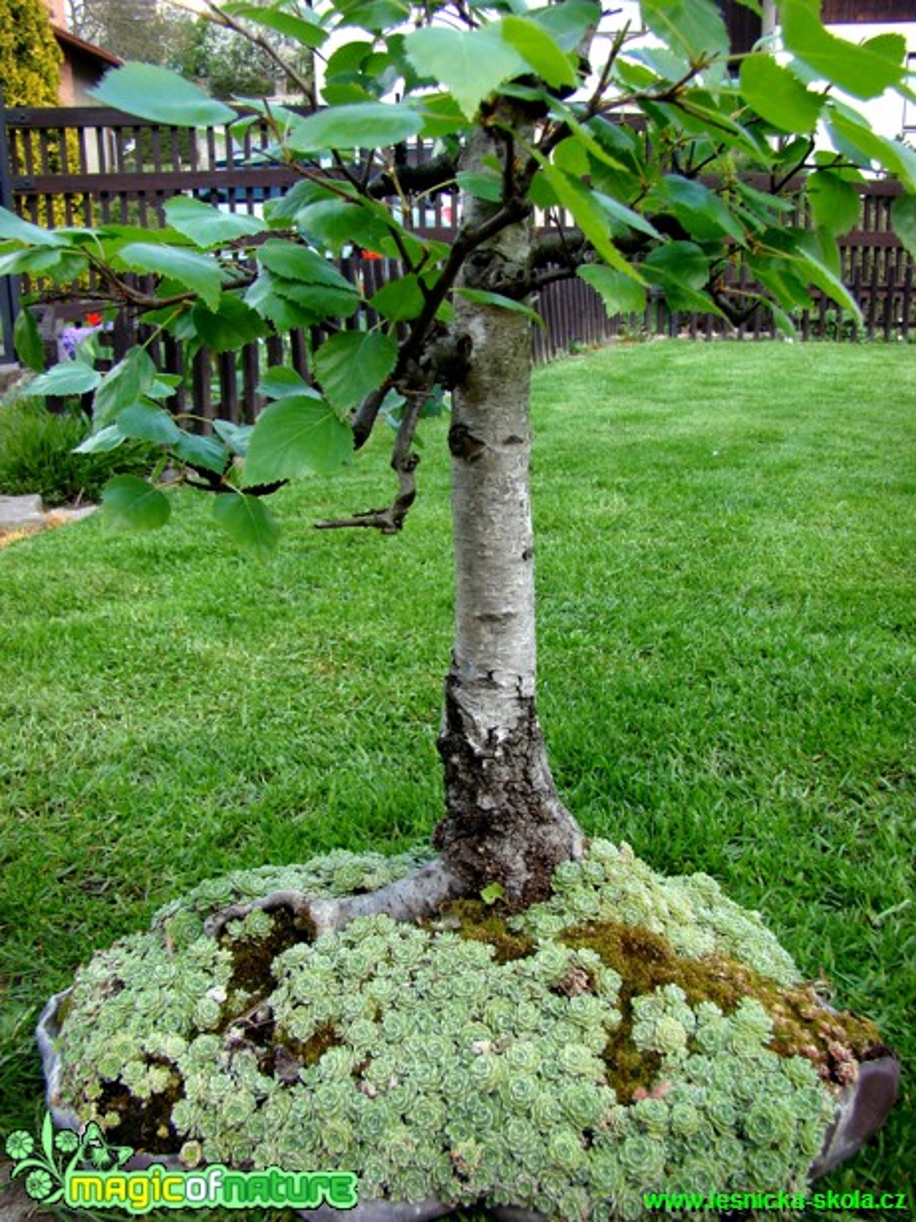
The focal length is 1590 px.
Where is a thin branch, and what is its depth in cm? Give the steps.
Pixel: (402, 471)
Opposite edges: (372, 527), (428, 388)
Apparent span = sqrt((428 - 372)^2 + (527 - 388)^2) = 150 px
Actual span ≈ 7.7 cm
Depth = focal length * actual span / apparent span = 1590 * 7.7 / 150 = 81.6 cm
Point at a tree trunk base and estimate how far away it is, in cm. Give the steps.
Pixel: (499, 801)
Opposite edges: (454, 670), (527, 907)
Apparent span = sqrt((527 - 454)^2 + (907 - 670)^2) = 248 px
Actual span ≈ 15.0 cm
Depth = focal length * actual span / apparent span = 1590 * 15.0 / 248 = 96.2 cm
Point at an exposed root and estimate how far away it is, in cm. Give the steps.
Pixel: (348, 909)
Opposite edges: (205, 924), (463, 889)
Apparent span = sqrt((463 - 205)^2 + (924 - 889)^2) = 260 px
Actual span ≈ 15.9 cm
Depth = focal length * actual span / apparent span = 1590 * 15.9 / 260 = 97.2 cm
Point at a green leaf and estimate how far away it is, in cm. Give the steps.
Pixel: (159, 96)
Opposite edges: (100, 82), (235, 116)
Apparent span = sqrt((235 - 100)^2 + (116 - 82)^2) = 139 px
Actual span ≈ 5.8 cm
Depth = focal length * actual span / apparent span = 1590 * 5.8 / 139 = 66.3 cm
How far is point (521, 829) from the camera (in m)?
0.965
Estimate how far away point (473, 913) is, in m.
0.959
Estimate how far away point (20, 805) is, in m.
1.284
